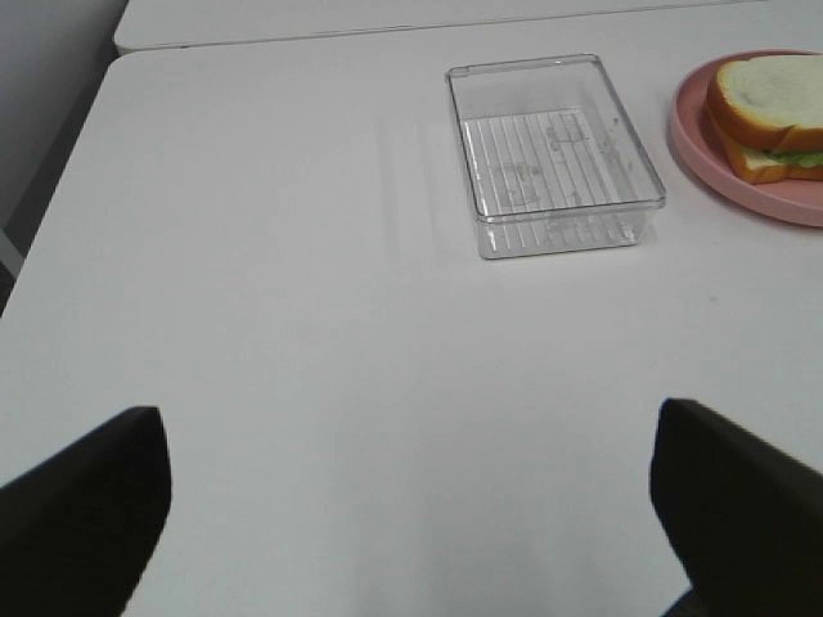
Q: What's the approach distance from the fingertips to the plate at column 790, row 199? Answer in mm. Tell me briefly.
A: Something like 348 mm.
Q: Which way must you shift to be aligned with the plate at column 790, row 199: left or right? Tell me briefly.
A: Right, no doubt.
